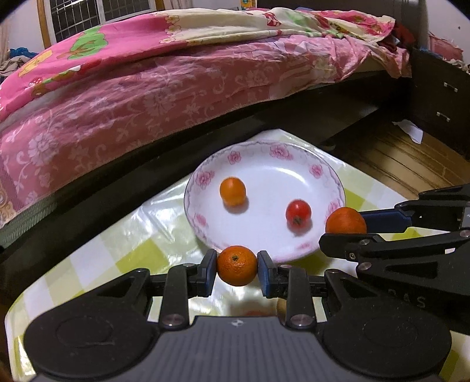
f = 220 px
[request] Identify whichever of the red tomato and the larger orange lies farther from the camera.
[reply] My answer is the red tomato.
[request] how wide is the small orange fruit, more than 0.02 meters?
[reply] Yes.
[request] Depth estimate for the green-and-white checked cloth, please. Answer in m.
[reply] About 0.252 meters.
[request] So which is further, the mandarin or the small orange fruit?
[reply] The farther one is the small orange fruit.
